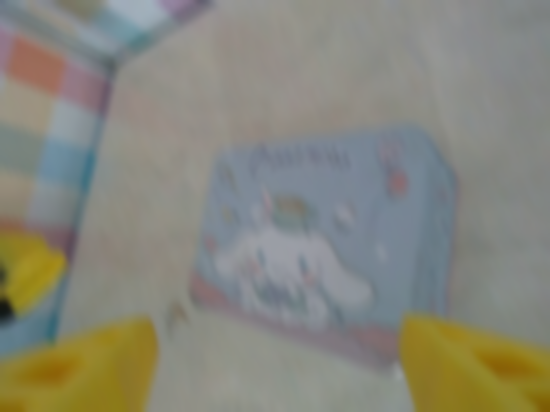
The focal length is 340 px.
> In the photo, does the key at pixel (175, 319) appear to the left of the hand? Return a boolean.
true
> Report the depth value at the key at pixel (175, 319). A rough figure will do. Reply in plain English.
Close to 16 inches.
